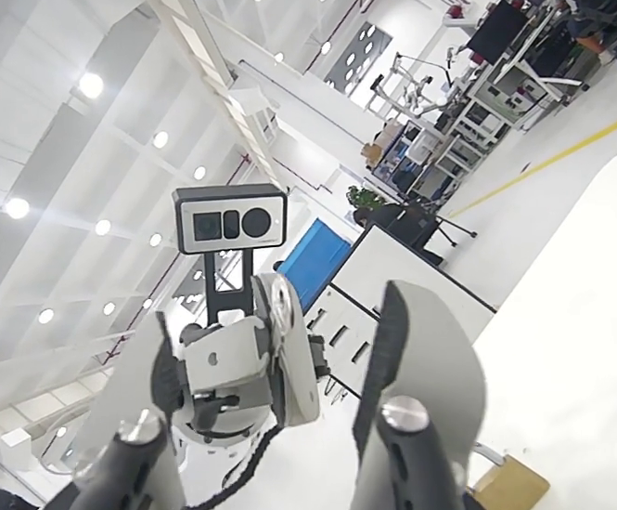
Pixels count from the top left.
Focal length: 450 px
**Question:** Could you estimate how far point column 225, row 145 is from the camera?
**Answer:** 704.0 cm

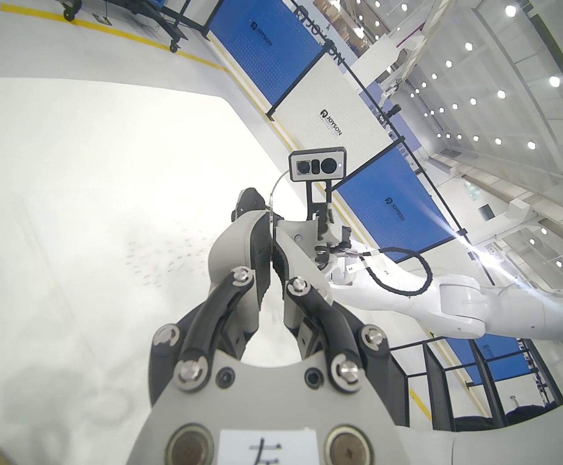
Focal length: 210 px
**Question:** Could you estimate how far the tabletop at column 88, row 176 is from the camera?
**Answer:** 25.4 cm

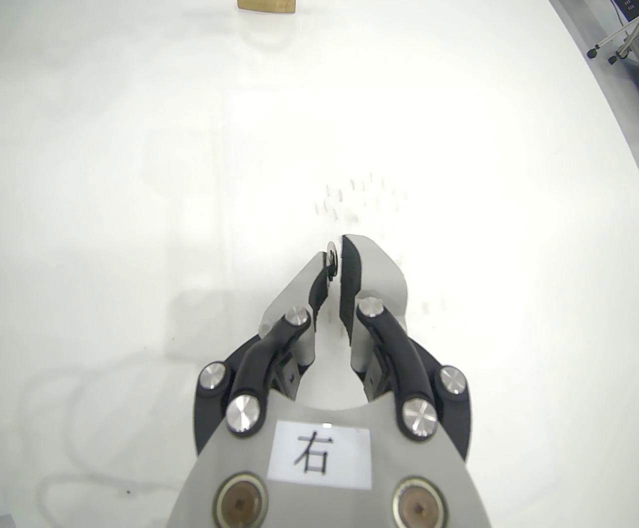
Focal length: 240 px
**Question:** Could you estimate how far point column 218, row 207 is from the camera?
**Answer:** 14.5 cm

